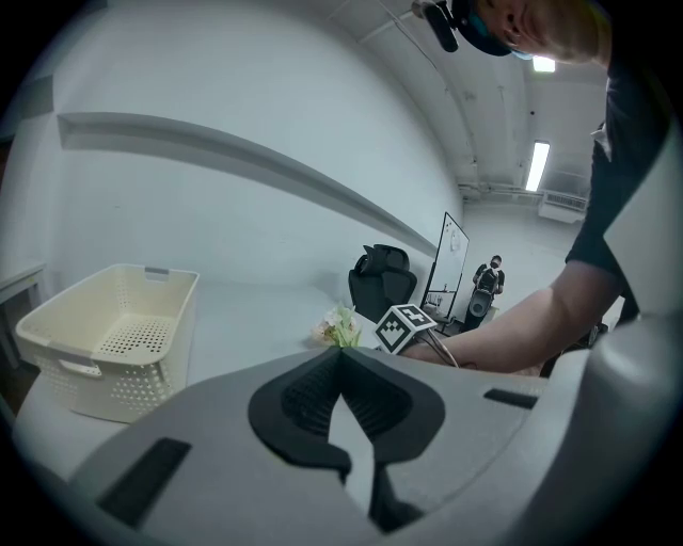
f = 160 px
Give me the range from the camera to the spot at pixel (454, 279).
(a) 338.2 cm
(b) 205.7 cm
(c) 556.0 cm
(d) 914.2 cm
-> b
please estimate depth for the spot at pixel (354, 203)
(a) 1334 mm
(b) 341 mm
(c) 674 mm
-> a
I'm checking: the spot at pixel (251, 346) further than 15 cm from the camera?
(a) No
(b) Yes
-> b
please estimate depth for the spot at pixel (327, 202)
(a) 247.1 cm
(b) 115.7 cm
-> b
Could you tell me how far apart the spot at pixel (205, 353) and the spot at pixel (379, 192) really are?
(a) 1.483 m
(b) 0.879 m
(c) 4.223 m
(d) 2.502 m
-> a
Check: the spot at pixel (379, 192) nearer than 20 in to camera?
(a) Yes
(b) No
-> b
